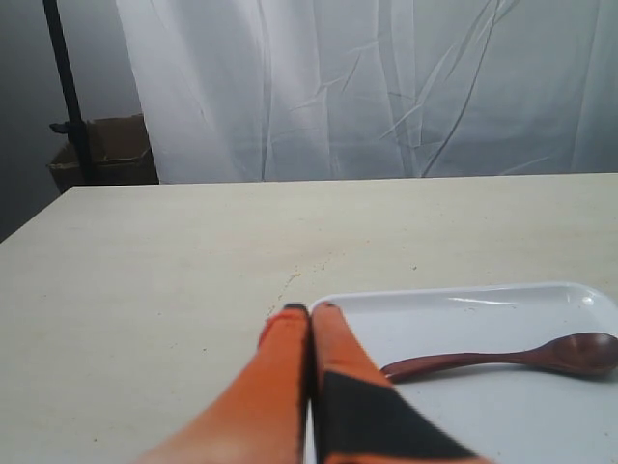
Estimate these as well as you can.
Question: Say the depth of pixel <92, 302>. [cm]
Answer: Its depth is about 48.7 centimeters.

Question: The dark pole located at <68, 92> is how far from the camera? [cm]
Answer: 81.0 centimeters, roughly.

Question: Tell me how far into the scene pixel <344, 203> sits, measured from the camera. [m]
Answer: Maybe 0.654 meters.

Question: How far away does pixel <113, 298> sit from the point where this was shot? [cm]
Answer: Around 49.0 centimeters.

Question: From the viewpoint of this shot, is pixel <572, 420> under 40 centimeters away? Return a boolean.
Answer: True

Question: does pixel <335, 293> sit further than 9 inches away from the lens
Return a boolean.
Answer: True

